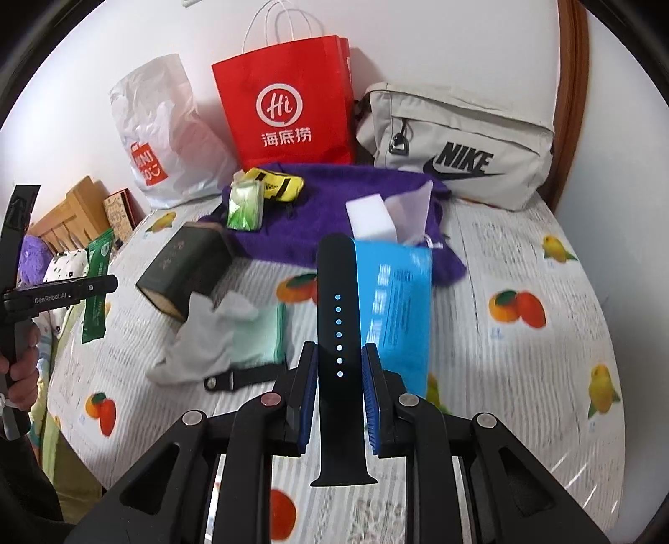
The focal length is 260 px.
Input: Depth reading at the counter seen at (523, 377)?
Output: 19.9 cm
Input: Let me know the depth of the pale green packet seen at (246, 207).
Output: 34.8 cm
Input: I want the one farther from the camera, the white block seen at (370, 216) or the dark box seen at (184, 268).
Output: the white block
Input: From where the camera is, is the black watch strap seen at (339, 335) the more distant one compared to the blue tissue pack seen at (397, 310)? Reply YES or NO.
Output: NO
Input: The pale green packet seen at (246, 207) is how far from the dark box seen at (184, 268)?
Output: 13.8 cm
Input: What depth would a depth sensor at the camera report for the spot at pixel (545, 204)?
Output: 38.7 cm
